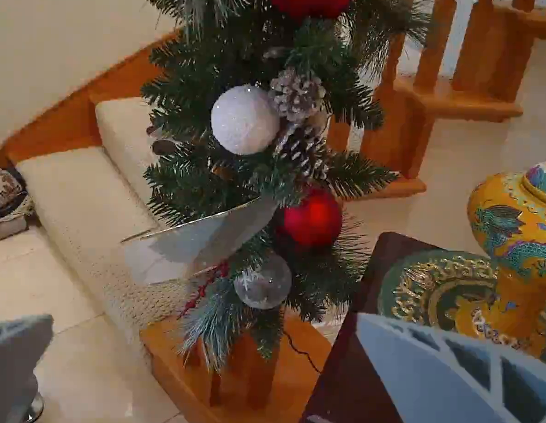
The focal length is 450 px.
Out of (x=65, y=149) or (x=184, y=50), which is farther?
(x=65, y=149)

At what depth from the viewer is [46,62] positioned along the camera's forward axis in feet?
5.19

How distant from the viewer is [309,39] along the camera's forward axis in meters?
0.36

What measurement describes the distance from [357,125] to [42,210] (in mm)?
1312

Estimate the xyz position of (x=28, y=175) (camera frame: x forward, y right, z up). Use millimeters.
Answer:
(1588, -925, 137)

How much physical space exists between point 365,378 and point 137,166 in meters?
1.17

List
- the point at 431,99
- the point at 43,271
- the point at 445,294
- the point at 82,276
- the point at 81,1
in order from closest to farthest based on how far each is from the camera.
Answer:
the point at 445,294 < the point at 431,99 < the point at 82,276 < the point at 43,271 < the point at 81,1

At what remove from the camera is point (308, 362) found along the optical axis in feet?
3.45

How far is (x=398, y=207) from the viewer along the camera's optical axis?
42.36 inches

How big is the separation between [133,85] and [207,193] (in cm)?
152.0

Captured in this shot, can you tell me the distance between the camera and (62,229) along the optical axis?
1.36 m

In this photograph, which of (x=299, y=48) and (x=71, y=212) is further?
(x=71, y=212)

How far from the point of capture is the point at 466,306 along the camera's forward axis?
49.3 cm

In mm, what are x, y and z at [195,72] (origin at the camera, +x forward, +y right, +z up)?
(444, -75, 141)

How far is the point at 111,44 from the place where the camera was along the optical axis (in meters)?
1.72

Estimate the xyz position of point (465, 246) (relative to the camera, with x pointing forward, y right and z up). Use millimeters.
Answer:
(1150, 482, -88)

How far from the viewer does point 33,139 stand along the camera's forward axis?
1681 mm

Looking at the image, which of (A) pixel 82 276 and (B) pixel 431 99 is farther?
(A) pixel 82 276

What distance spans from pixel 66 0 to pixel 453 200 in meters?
1.46

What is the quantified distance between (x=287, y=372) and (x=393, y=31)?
2.633 ft

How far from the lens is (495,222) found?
37.1 cm

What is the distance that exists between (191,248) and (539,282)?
0.34m

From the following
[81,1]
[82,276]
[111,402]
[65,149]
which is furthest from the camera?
[65,149]
